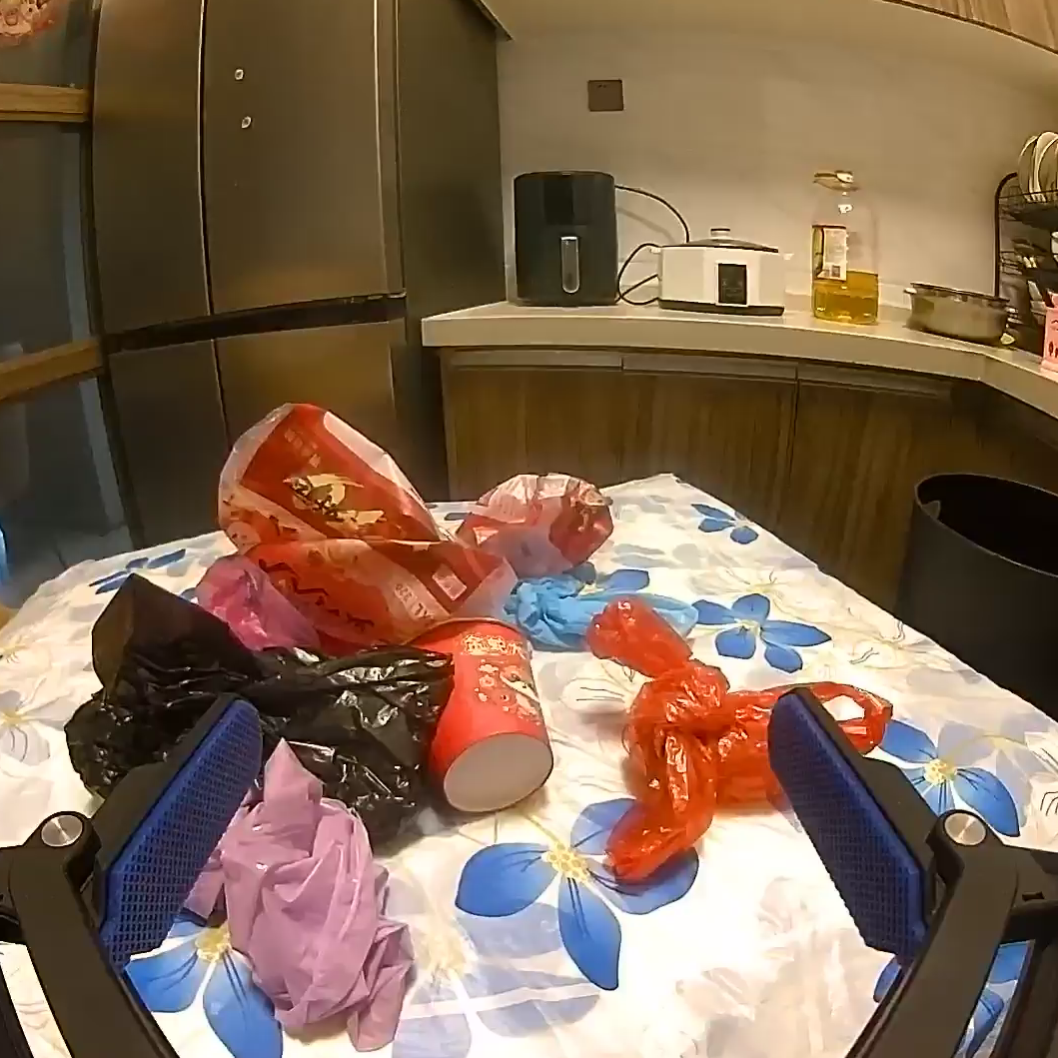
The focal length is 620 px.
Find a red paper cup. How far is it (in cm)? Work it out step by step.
Position in the image: (491, 711)
Opposite edges: (436, 723), (540, 703)
Apparent span = √((540 - 436)² + (723 - 703)²) = 106 px
Actual span ≈ 4.7 cm
Distance = focal length · actual span / apparent span = 620 · 4.7 / 106 = 27.5 cm
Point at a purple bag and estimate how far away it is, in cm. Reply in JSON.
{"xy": [306, 896], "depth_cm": 16.4}
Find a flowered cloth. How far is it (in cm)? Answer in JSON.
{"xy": [615, 1006], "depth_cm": 17.2}
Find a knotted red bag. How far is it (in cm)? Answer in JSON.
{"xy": [690, 756], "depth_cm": 24.3}
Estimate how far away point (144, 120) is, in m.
0.84
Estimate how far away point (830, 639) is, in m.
0.38
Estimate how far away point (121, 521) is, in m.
1.28
